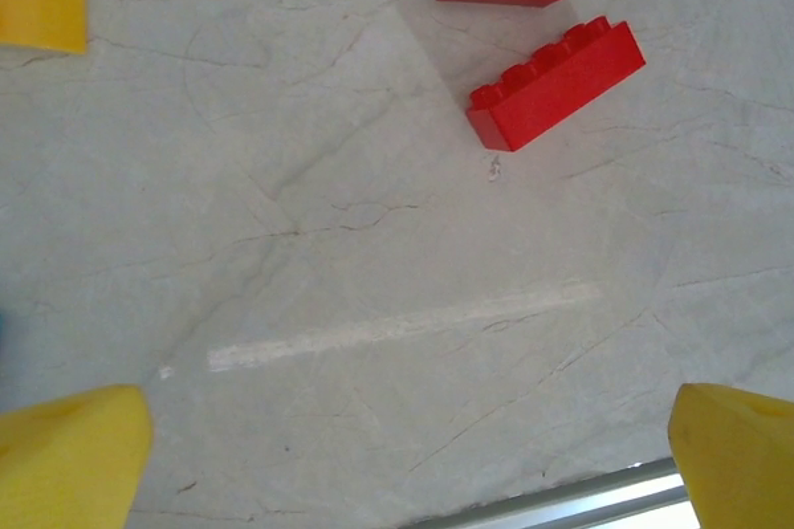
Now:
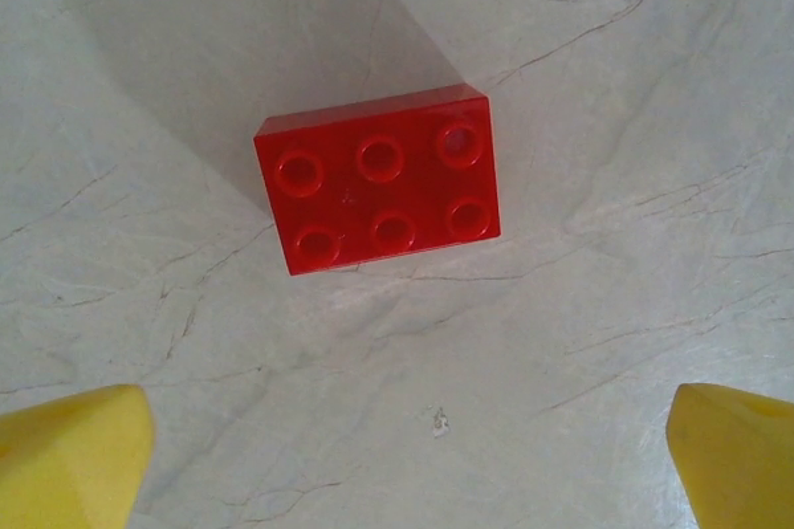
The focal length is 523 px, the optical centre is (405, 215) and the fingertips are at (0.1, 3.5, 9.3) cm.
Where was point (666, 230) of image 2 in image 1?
[648, 54]
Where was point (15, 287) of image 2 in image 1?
out of view
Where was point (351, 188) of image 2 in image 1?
out of view
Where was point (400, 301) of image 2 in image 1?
[487, 61]
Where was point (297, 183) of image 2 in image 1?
out of view
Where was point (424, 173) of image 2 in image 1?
out of view
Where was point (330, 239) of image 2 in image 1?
out of view
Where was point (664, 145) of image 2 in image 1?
out of view
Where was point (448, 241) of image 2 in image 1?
out of view
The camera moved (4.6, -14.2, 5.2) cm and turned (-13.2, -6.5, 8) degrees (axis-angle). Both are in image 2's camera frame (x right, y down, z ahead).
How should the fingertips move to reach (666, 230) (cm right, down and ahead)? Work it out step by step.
Same point in image 1: (648, 54)
Lens distortion: small
Without the rotation = (648, 54) rotated by (13.2, 6.5, -8) degrees = (720, -152)
Shift in y = -152 − 230 = -382 px
Pixels from centre = -152 − 215 = -367 px
Depth = (focal length × move down − pixels from centre × move ahead) / shift = (523 × (-14.2) − (-367) × 5.2) / (-382) = (-7426.6 − (-1908.4)) / (-382) = -5518.2 / (-382) = 14.4 cm
Right of the camera = (x − centre x) × depth / focal length = (666 − 405) × 14.4 / 523 = 7.2 cm
Down from the camera = (y − centre y) × depth / focal length = (230 − 215) × 14.4 / 523 = 0.4 cm
Offset = (right, down, depth) − fingertips = (7.2, 0.4, 14.4) − (0.1, 3.5, 9.3) = (7.1, -3.1, 5.1) cm
Between the fingers? no
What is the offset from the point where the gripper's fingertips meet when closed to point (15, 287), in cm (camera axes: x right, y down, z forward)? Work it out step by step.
Same point in image 1: out of view, so can't triangulate
Estimated depth ≈ 12.7 cm
Right of the camera = (x − centre x) × depth / focal length = (15 − 405) × 12.7 / 523 = -9.5 cm
Down from the camera = (y − centre y) × depth / focal length = (287 − 215) × 12.7 / 523 = 1.7 cm
Offset = (right, down, depth) − fingertips = (-9.5, 1.7, 12.7) − (0.1, 3.5, 9.3) = (-9.6, -1.8, 3.4) cm
Between the fingers? no
